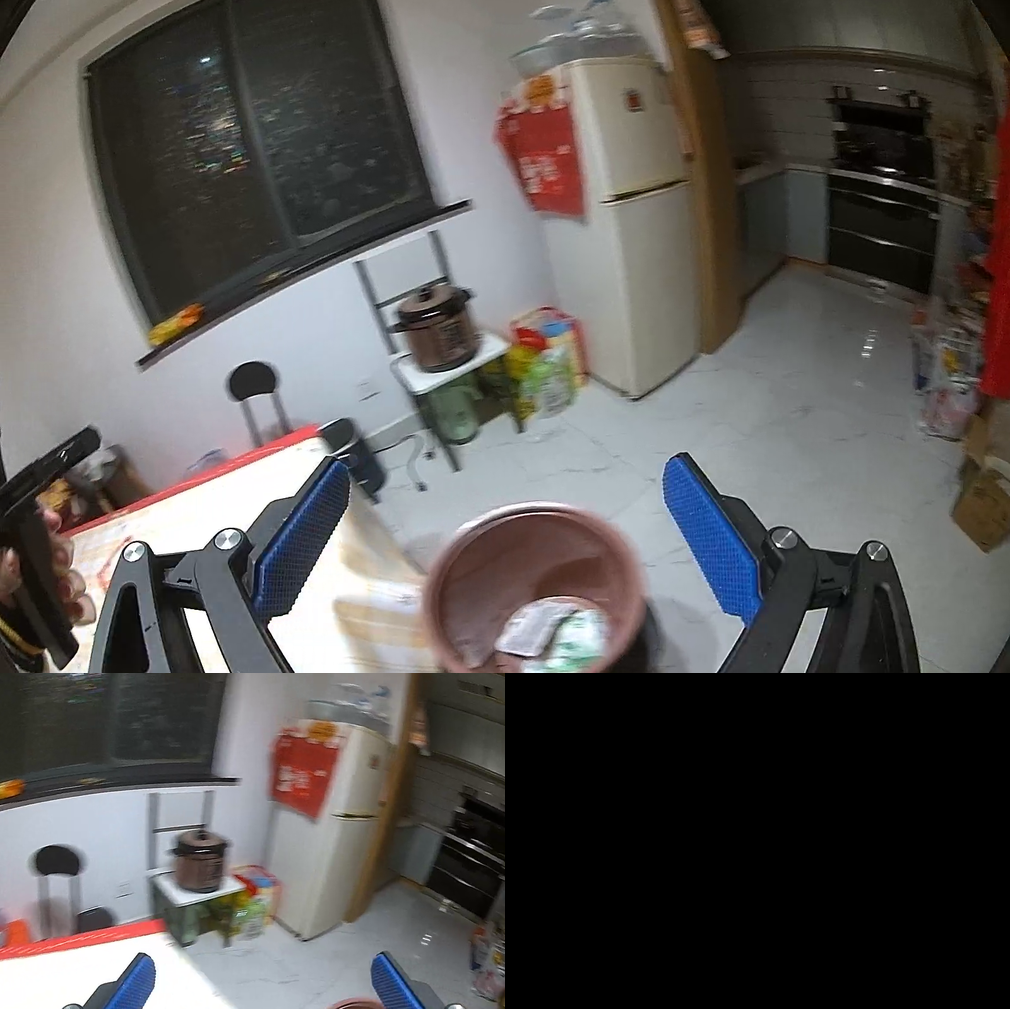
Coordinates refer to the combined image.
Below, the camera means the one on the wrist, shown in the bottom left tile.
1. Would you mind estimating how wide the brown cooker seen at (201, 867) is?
0.25 meters
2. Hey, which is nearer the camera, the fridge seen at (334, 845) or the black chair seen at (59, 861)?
the black chair
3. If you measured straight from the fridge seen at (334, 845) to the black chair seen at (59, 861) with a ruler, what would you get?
1.33 meters
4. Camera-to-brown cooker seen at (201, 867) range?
1.21 meters
